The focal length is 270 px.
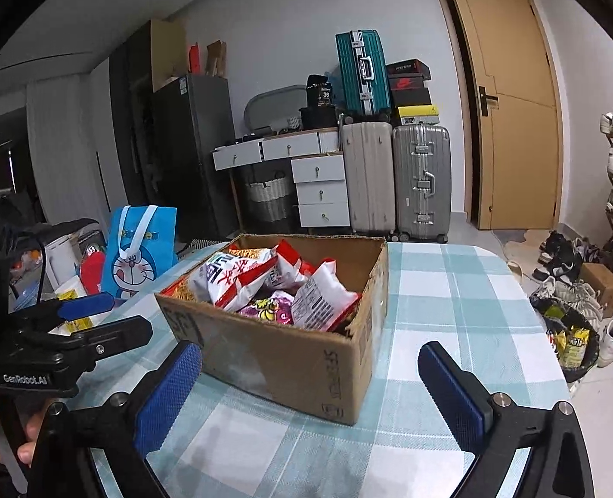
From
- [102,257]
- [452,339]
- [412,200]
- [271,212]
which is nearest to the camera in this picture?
[452,339]

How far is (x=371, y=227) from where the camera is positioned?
1.891 meters

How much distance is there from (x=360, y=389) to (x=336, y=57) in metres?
2.392

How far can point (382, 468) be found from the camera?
15.6 centimetres

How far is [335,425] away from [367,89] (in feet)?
6.118

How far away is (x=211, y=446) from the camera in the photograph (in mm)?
190

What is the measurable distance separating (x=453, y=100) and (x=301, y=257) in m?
2.197

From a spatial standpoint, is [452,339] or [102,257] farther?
[102,257]

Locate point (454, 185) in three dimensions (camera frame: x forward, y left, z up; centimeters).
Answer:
(197.4, -125.8, 57.0)

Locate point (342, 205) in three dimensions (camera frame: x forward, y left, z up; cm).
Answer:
(192.0, -26.6, 32.1)

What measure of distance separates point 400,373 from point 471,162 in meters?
2.232

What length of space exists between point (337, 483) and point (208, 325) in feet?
0.590

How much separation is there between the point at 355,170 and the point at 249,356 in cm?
171.3

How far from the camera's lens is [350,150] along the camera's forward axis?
1708 millimetres

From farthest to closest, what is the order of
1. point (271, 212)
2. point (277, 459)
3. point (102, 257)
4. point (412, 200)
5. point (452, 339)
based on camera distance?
1. point (271, 212)
2. point (412, 200)
3. point (102, 257)
4. point (452, 339)
5. point (277, 459)

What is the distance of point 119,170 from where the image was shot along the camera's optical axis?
260.2 cm

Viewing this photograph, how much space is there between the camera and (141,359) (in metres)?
0.317

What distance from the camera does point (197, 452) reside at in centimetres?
18.2

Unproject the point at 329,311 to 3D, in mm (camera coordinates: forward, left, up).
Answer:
(208, -19, -50)

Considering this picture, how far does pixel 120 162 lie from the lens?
2.552 meters

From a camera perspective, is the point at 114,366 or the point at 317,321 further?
the point at 114,366

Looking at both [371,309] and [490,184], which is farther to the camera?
[490,184]

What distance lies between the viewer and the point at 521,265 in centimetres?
125.7
